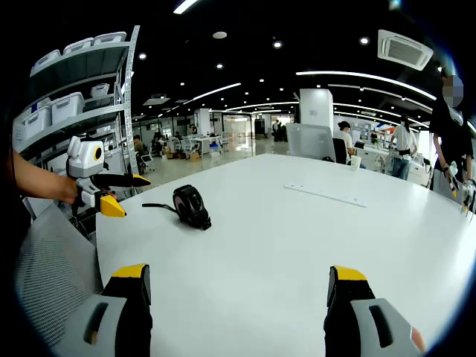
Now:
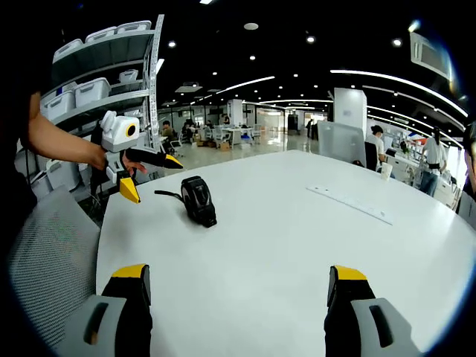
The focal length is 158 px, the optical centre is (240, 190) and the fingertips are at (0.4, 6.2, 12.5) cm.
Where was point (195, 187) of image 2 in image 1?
[190, 195]
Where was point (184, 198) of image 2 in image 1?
[176, 207]
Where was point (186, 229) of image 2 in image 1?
[182, 234]
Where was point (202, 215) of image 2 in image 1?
[198, 219]
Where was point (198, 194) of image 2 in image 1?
[192, 201]
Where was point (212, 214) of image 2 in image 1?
[206, 218]
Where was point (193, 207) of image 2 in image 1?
[187, 213]
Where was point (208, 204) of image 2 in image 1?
[201, 209]
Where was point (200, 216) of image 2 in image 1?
[196, 220]
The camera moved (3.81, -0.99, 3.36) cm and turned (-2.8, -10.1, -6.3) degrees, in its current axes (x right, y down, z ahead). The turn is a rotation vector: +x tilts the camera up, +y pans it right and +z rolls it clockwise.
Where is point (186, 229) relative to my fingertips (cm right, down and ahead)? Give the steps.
Same point in image 1: (182, 234)
Lens distortion: small
With the camera's turn undone = (182, 234) rotated by (2.8, 10.1, 6.3) degrees = (209, 219)
Disparity in x = 209 - 186 = 23 px
Pixels from centre = 209 - 240 = -31 px
Depth = (focal length · move right - pixels from centre · move ahead) / disparity = (158 · 3.81 - (-31) · 3.36) / 23 = (601.98 - (-104.16)) / 23 = 706.14 / 23 = 30.7 cm
Right of the camera ≈ -11.2 cm
Down from the camera ≈ 8.1 cm
Offset = (right, down, depth) - fingertips = (-11.2, 8.1, 30.7) - (0.4, 6.2, 12.5) = (-11.6, 1.9, 18.2) cm
Between the fingers? no
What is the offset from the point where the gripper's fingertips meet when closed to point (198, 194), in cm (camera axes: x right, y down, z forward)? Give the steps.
Same point in image 1: (192, 201)
Lens distortion: small
With the camera's turn undone = (192, 201) rotated by (2.8, 10.1, 6.3) degrees = (221, 189)
Disparity in x = 221 - 198 = 23 px
Pixels from centre = 221 - 240 = -19 px
Depth = (focal length · move right - pixels from centre · move ahead) / disparity = (158 · 3.81 - (-19) · 3.36) / 23 = (601.98 - (-63.84)) / 23 = 665.82 / 23 = 28.9 cm
Right of the camera ≈ -7.9 cm
Down from the camera ≈ 0.8 cm
Offset = (right, down, depth) - fingertips = (-7.9, 0.8, 28.9) - (0.4, 6.2, 12.5) = (-8.3, -5.4, 16.4) cm
Between the fingers? no
